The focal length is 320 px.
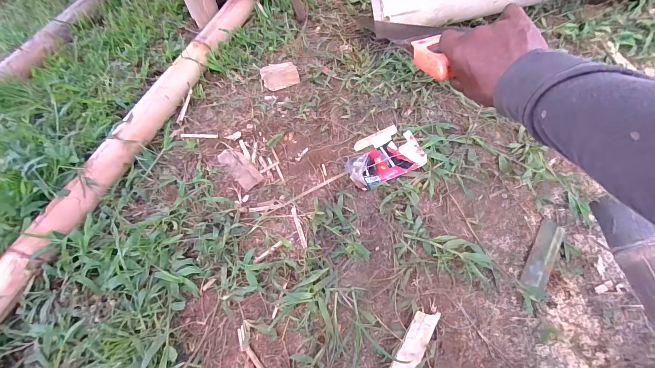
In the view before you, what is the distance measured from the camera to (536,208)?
0.543 meters

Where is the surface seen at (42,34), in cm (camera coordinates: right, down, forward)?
(-82.0, -42.9, 90.7)

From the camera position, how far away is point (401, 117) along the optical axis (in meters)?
0.661

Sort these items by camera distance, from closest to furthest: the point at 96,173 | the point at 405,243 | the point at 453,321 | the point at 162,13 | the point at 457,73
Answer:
the point at 457,73
the point at 453,321
the point at 405,243
the point at 96,173
the point at 162,13

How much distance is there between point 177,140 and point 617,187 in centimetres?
67.8

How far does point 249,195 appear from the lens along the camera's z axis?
0.599 meters

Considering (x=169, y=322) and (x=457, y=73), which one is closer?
(x=457, y=73)

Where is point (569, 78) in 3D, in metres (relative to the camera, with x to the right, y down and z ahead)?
(0.206, -0.090, 0.269)

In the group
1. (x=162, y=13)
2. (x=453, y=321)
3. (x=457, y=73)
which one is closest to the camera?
(x=457, y=73)

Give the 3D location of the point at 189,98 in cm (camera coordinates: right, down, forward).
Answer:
(-31.3, -19.3, 71.6)

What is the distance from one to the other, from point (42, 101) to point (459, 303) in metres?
1.026

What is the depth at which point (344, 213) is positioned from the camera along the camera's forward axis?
55.1cm

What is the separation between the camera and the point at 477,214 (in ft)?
1.754

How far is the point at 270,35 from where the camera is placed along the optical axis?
32.07 inches

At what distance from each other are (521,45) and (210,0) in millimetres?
811

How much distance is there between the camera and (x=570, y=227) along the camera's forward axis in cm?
52.9

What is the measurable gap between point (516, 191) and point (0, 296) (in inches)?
33.62

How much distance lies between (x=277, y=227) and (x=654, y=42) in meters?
0.932

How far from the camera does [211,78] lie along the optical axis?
2.484 ft

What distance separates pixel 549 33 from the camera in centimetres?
75.7

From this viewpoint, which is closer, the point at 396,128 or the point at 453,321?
the point at 453,321

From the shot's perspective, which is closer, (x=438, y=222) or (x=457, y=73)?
(x=457, y=73)

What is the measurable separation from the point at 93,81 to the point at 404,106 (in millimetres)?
772
